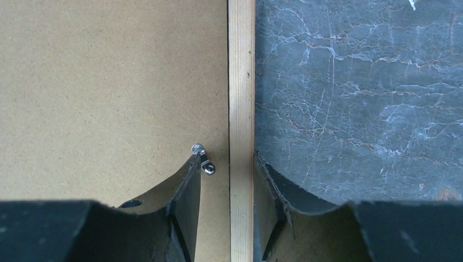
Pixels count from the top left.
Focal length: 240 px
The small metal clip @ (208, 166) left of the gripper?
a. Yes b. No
a

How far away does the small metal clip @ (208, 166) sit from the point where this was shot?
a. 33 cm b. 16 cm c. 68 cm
b

